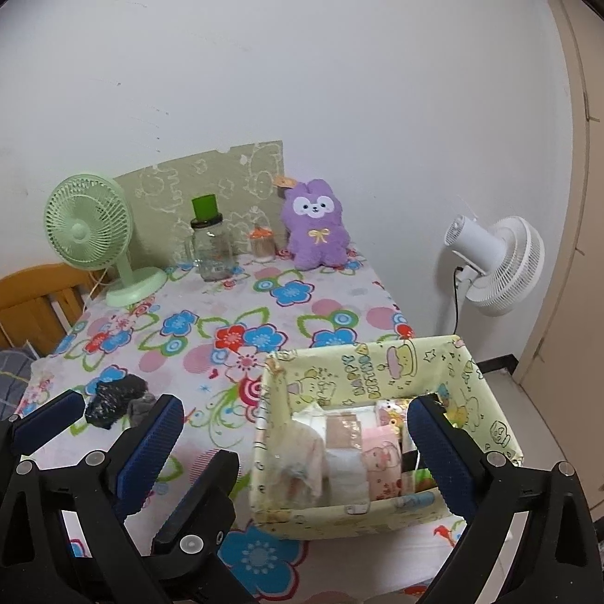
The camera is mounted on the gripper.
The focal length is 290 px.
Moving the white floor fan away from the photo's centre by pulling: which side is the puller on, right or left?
right
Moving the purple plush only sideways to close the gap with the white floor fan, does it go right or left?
right
